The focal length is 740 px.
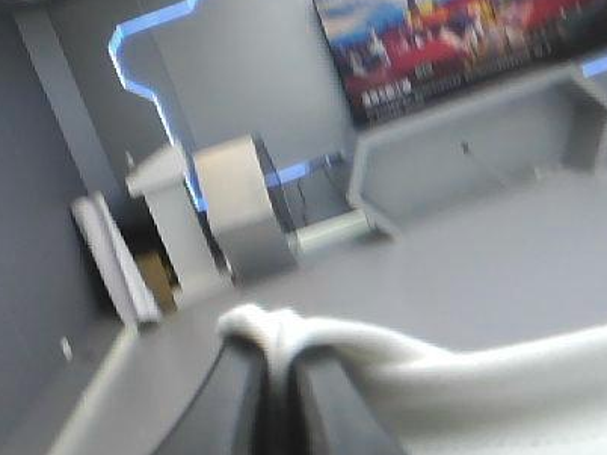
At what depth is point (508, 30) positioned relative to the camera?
363.9cm

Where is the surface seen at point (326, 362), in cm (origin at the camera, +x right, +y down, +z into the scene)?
(0.3, 1.9, 10.5)

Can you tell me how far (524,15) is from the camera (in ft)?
11.872

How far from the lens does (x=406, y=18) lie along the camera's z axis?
3.647 m

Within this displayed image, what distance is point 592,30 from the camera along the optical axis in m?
3.620

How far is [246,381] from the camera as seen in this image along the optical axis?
0.326 ft

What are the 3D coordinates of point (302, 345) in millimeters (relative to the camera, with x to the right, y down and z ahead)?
(0, 17, 111)

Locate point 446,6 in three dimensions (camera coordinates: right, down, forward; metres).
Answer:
(0.693, -1.076, 3.625)

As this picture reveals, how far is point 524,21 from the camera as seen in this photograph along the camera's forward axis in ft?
11.896

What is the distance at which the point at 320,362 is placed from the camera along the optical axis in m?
0.105

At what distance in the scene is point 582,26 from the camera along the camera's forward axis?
3618mm

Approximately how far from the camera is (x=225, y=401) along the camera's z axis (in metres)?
0.094
